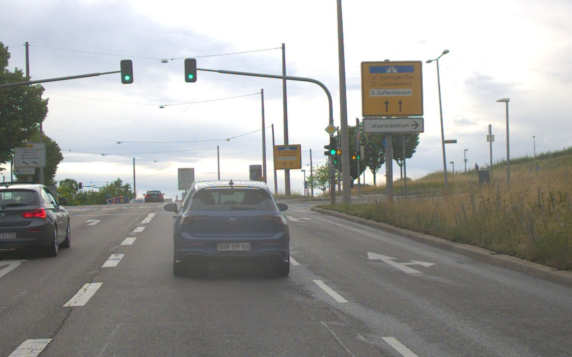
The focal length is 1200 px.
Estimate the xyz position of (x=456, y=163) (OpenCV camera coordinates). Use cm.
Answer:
(1036, -93, 7350)

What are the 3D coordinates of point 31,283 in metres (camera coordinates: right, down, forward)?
(-3.71, 1.52, 17.45)

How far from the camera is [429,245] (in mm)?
25186

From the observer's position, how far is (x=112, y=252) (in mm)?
23163

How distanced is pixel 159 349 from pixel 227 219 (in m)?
6.34

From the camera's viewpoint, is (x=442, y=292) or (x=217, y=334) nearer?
(x=217, y=334)

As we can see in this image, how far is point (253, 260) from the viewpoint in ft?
55.0

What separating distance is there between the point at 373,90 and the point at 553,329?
27.6m

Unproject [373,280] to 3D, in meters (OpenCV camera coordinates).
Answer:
(1.27, 1.47, 17.46)

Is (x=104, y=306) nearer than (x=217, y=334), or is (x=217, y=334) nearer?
(x=217, y=334)

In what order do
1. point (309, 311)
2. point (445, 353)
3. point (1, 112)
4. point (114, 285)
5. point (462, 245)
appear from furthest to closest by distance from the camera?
1. point (1, 112)
2. point (462, 245)
3. point (114, 285)
4. point (309, 311)
5. point (445, 353)

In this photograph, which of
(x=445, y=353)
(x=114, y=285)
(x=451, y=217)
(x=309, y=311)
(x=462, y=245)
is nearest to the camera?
(x=445, y=353)

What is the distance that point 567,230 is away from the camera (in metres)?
20.0

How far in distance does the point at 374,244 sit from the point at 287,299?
11.1 meters

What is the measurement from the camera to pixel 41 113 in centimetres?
6033

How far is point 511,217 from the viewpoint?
77.1 feet

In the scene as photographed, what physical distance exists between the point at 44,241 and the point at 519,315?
1113 cm

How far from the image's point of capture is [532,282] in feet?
55.9

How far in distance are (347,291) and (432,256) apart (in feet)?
20.2

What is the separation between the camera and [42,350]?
10636 mm

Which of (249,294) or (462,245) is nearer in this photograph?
(249,294)

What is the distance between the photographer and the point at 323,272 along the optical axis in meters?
18.8

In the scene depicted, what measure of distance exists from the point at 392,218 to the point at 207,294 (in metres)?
19.0
